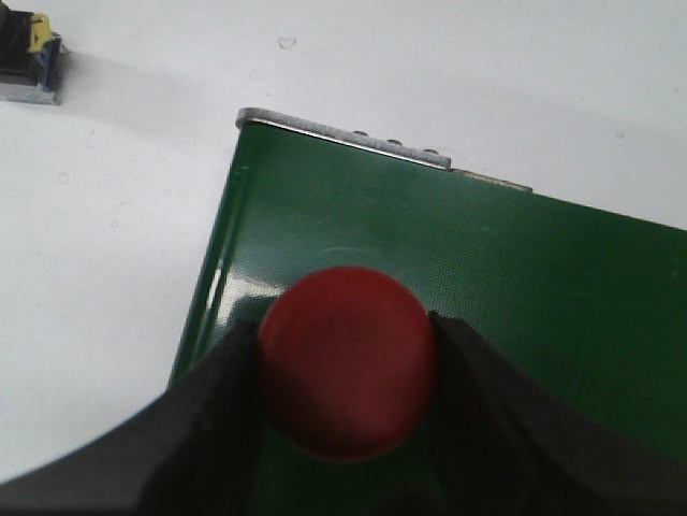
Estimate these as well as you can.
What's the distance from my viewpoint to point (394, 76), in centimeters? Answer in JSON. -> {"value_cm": 27.4}
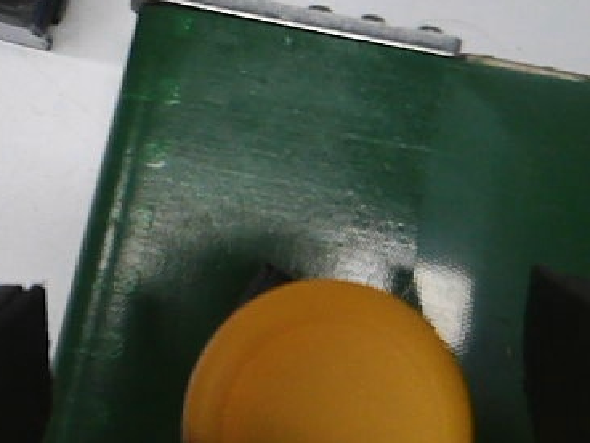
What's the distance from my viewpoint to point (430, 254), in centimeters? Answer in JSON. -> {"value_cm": 18.3}
